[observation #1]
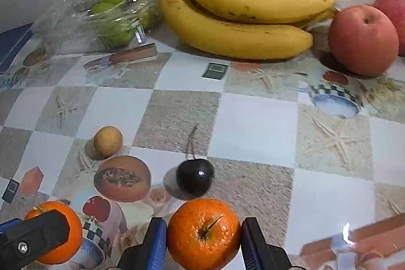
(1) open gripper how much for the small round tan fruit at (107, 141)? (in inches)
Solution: 1.0
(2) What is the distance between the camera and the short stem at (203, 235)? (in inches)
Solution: 4.4
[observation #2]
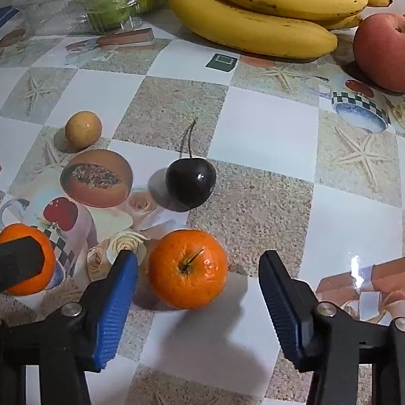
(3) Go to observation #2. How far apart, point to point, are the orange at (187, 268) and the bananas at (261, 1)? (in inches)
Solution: 7.8
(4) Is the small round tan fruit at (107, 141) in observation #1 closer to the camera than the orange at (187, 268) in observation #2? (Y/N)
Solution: N
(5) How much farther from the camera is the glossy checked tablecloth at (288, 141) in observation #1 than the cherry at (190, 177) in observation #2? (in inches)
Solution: 2.1
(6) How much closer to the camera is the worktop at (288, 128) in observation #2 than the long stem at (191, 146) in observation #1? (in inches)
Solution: 1.4
